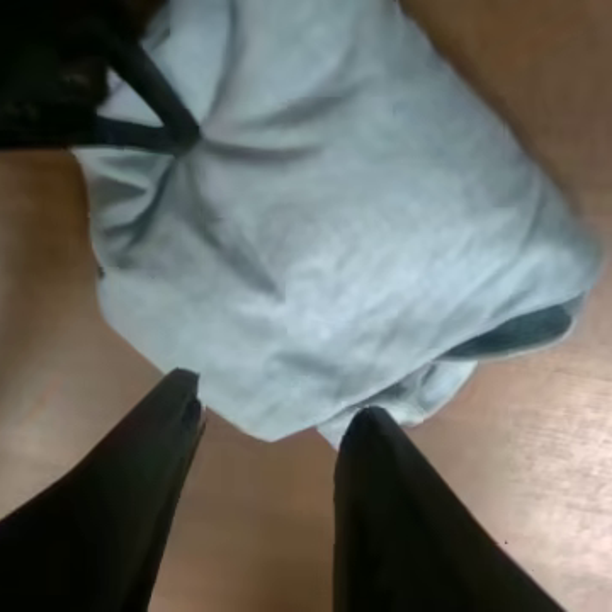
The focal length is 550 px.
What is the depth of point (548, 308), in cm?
24.0
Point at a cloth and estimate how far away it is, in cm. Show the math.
Position in the image: (352, 252)
Endpoints: (147, 41), (454, 391)
Size in the image = √((454 - 147)² + (391 - 41)²) = 466 px
True size ≈ 20.7 cm
Depth = focal length × true size / size in the image = 550 × 20.7 / 466 = 24.4 cm
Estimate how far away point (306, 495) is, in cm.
31.2
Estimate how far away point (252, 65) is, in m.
0.222
